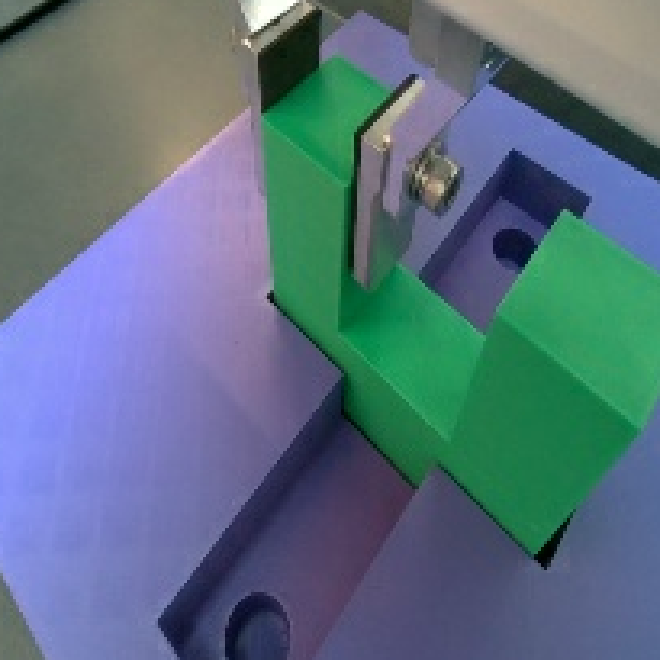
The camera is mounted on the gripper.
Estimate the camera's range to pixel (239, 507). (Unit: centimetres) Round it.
14 cm
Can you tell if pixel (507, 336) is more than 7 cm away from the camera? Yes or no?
Yes
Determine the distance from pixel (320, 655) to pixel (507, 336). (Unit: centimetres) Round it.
7 cm
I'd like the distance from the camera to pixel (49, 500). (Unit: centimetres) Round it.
14 cm
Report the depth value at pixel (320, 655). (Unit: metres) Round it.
0.12 m
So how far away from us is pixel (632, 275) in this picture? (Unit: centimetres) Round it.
11 cm
